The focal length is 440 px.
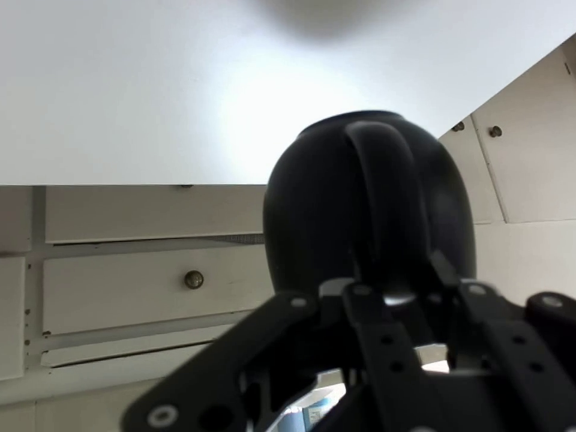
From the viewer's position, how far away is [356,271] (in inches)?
5.92

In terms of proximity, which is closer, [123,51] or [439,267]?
[439,267]

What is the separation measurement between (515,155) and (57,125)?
1080mm

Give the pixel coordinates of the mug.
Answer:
(306, 210)

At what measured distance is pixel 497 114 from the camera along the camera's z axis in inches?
43.35

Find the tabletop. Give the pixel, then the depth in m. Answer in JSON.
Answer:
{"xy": [101, 90], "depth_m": 0.232}

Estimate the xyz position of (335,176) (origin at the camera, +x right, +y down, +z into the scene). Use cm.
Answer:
(1.8, -1.5, 16.7)

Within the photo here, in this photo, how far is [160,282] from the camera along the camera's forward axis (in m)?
0.685

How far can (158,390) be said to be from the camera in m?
0.088

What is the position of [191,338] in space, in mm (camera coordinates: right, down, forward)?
(-147, 187, 681)

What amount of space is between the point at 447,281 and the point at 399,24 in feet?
0.479

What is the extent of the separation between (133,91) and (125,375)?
0.522 metres

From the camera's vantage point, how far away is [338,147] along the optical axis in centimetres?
17.1

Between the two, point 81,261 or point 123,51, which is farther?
point 81,261

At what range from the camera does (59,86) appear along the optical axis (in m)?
0.224

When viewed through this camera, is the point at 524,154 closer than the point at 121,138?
No

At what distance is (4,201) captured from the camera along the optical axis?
612mm

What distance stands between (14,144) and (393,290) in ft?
0.794

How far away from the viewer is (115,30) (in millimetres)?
196
